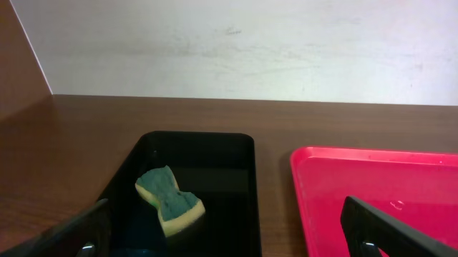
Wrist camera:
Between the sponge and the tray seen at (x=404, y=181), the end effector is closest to the sponge.
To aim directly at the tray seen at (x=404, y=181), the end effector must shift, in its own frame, down.
